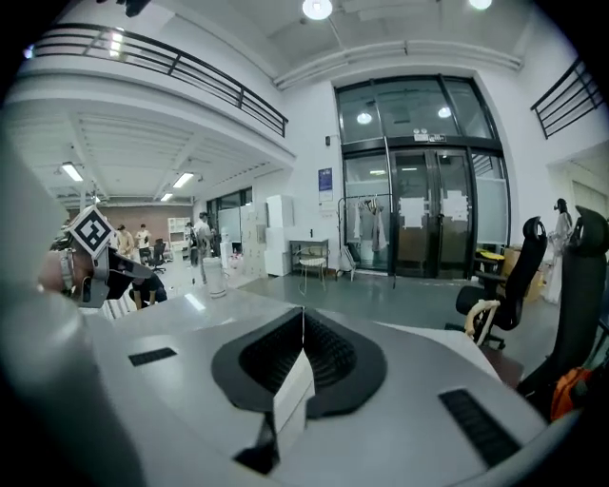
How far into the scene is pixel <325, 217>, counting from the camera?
2.74 m.
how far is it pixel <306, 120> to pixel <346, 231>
2.63 m.
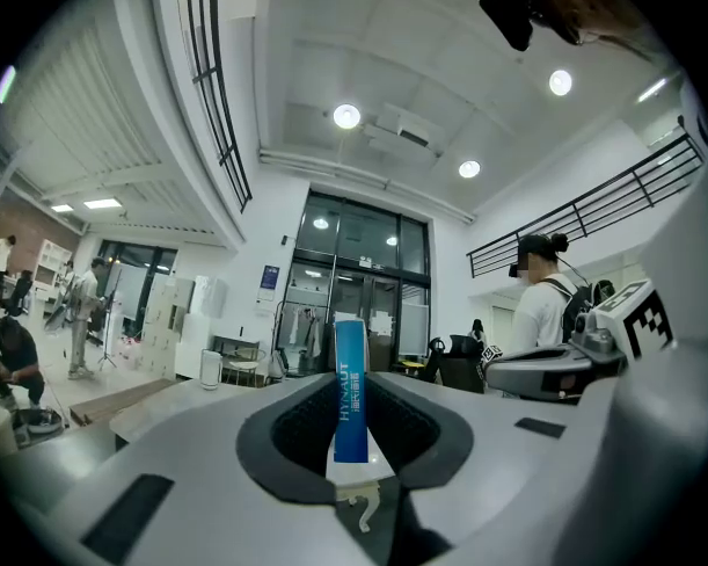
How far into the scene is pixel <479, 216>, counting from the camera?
4.52 m.
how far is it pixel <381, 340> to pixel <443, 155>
4.75 m.
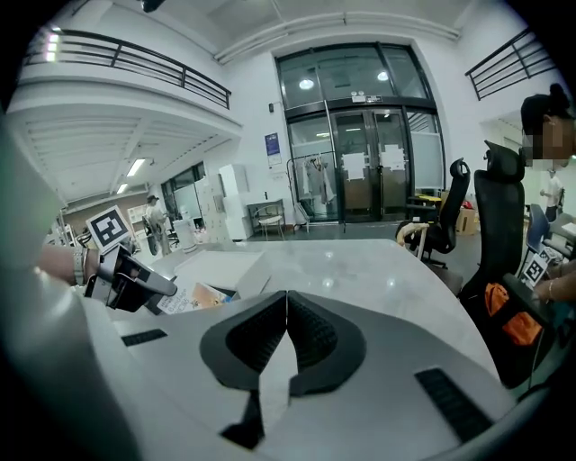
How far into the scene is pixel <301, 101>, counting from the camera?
2.35 m.
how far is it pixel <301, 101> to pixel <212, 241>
3.98 m.
